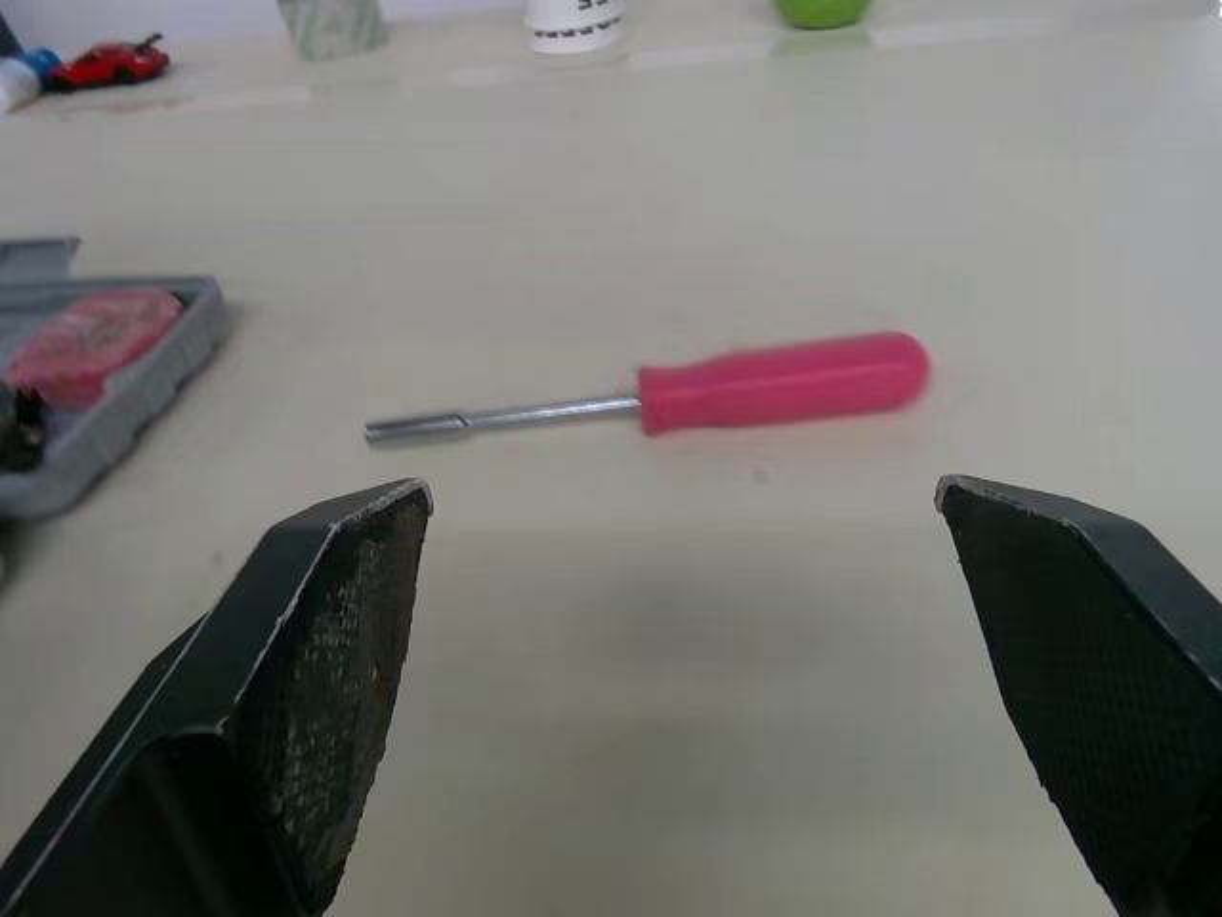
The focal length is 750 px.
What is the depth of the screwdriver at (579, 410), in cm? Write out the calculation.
Real size ≈ 17.3 cm
Edge pixels: (367, 438), (928, 365)
Apparent size = sqrt((928 - 367)^2 + (438 - 365)^2) = 566 px
Distance = focal length * real size / apparent size = 750 * 17.3 / 566 = 22.9 cm
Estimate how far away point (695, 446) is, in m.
0.23
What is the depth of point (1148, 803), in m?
0.06
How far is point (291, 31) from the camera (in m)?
0.64
